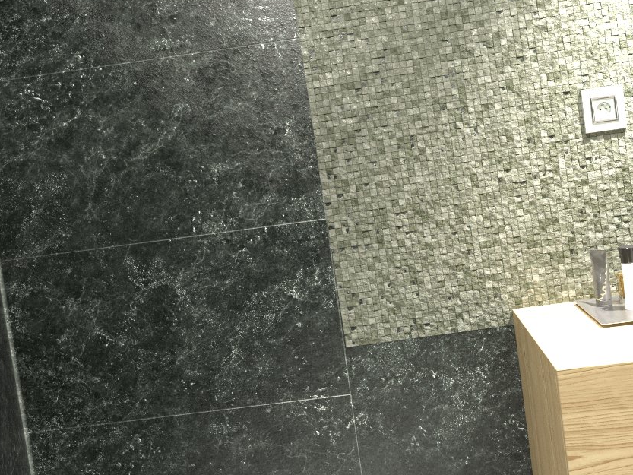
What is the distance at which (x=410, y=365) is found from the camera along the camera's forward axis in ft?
6.69

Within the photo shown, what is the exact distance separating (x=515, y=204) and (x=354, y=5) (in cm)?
77

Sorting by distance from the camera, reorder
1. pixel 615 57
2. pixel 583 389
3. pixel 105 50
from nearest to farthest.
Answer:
pixel 583 389 → pixel 615 57 → pixel 105 50

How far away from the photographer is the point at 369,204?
2.01m

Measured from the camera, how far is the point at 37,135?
2148mm

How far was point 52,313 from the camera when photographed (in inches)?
86.4

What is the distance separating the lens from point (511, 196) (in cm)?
194

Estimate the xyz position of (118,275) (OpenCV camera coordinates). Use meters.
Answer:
(-0.61, 0.12, 2.15)

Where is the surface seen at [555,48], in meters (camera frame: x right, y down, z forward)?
(0.71, -0.56, 1.88)

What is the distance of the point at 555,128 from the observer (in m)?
1.91

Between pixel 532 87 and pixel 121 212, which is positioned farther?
pixel 121 212

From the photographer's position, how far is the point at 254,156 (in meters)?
2.05

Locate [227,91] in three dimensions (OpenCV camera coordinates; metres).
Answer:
(-0.27, -0.44, 2.05)

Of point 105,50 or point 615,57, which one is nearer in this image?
point 615,57

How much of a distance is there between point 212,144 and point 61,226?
0.54 m

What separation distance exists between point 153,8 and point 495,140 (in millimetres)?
1105

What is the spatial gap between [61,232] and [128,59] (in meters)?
0.57

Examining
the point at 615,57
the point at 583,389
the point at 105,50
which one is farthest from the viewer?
the point at 105,50

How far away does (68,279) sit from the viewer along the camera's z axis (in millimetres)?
2175

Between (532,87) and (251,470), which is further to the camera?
(251,470)

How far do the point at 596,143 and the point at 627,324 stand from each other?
0.58 metres

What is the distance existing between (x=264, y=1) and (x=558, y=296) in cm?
126

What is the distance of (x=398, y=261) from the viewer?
2.01 meters
